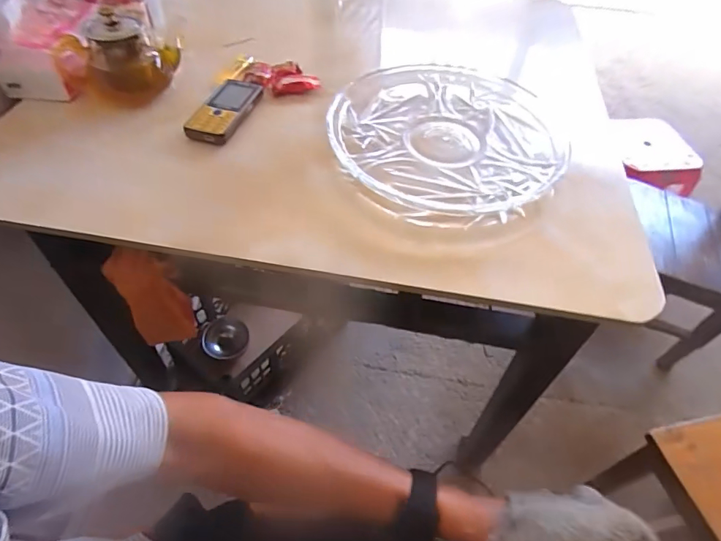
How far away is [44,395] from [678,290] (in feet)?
3.762

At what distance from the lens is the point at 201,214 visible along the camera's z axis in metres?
0.483

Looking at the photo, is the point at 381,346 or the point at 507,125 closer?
the point at 507,125

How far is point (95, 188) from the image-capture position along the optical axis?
498 mm

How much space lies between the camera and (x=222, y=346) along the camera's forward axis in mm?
1069

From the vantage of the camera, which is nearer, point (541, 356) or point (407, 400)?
point (541, 356)

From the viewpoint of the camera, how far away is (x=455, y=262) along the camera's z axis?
0.447m

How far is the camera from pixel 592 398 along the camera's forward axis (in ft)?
3.625

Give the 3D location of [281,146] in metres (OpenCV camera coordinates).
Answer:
(-0.102, -0.159, 0.566)

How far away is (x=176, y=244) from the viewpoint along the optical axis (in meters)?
0.443

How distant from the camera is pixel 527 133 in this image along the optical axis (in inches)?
22.44

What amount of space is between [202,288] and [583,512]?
51.3 centimetres

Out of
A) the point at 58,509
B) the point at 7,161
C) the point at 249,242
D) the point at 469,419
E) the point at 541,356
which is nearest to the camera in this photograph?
the point at 58,509

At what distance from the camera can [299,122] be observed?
596 mm

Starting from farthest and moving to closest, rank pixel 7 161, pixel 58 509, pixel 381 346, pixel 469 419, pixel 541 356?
pixel 381 346 → pixel 469 419 → pixel 541 356 → pixel 7 161 → pixel 58 509

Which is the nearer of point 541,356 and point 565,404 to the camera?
point 541,356

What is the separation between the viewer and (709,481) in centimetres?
61.3

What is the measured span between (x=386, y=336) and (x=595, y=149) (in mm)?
819

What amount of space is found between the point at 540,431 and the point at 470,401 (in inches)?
7.08

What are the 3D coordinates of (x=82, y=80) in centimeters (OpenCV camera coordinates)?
(-36.4, -24.9, 57.9)

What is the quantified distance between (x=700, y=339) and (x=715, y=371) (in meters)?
0.246

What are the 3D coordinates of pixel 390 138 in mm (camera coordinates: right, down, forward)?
(37, -165, 551)

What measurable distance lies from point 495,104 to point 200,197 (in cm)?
41.3
